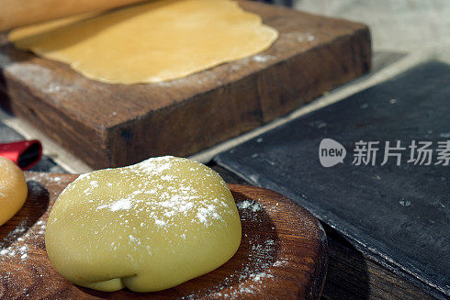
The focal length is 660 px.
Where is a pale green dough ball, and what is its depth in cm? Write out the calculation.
Pixel: (143, 227)
Edges: (46, 241), (237, 212)
Span in the image = sqrt((237 - 46)**2 + (241 - 212)**2) = 193 px
True span ~ 10.7 cm
Distance from the camera = focal length * true span / span in the image = 660 * 10.7 / 193 = 36.6 cm
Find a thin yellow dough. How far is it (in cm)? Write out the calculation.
Pixel: (151, 38)
Edges: (10, 40), (276, 31)
Span in the image = sqrt((276 - 10)**2 + (40 - 31)**2) = 266 px
True span ~ 24.5 cm
Distance from the camera = focal length * true span / span in the image = 660 * 24.5 / 266 = 60.8 cm
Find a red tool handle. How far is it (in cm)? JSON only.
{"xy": [5, 150], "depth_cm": 49.3}
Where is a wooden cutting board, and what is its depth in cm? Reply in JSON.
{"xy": [171, 103], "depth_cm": 50.0}
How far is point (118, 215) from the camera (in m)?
0.369
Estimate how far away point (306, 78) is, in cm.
57.3
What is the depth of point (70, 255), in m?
0.361
